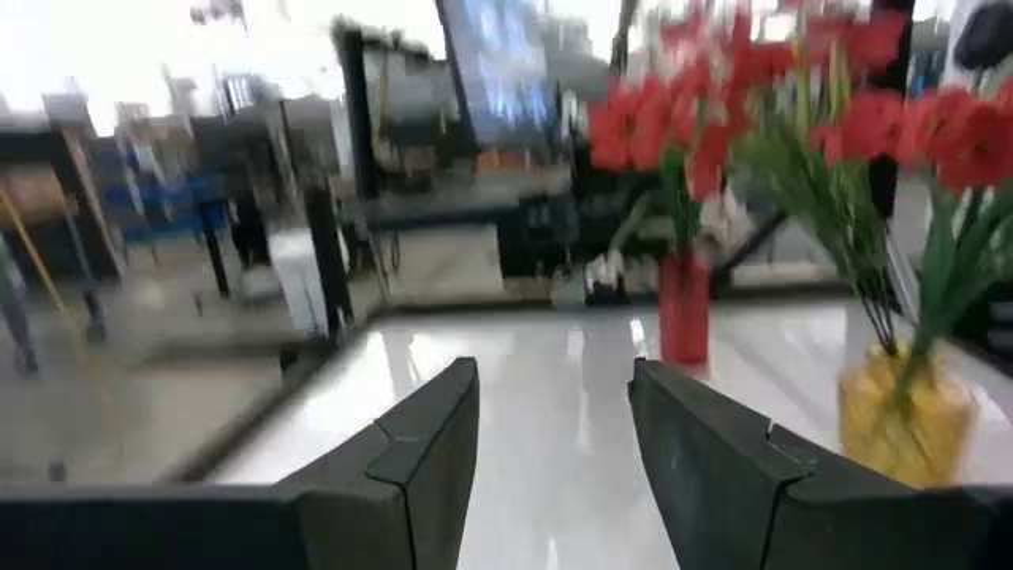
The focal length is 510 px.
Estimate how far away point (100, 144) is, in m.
3.99
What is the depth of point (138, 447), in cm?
222.8
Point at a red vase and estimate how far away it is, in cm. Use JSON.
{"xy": [684, 277], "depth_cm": 52.6}
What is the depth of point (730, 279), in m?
0.77
